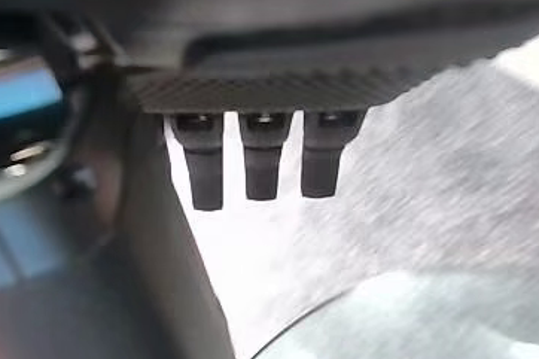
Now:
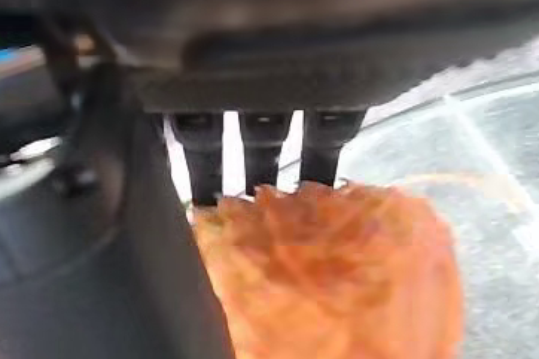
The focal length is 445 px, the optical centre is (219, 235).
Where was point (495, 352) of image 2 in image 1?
out of view
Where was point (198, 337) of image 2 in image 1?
on the gripper
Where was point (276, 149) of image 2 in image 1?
on the gripper
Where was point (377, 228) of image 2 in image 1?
out of view
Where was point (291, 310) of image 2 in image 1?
out of view
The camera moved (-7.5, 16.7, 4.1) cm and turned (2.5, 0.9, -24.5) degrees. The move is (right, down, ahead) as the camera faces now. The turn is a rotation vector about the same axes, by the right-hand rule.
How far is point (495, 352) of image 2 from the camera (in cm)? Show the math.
Same point in image 1: out of view, so can't triangulate
Depth ≈ 14.3 cm
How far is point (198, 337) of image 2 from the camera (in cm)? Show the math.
Same point in image 1: it moves with the camera, so can't triangulate
Depth ≈ 6.5 cm
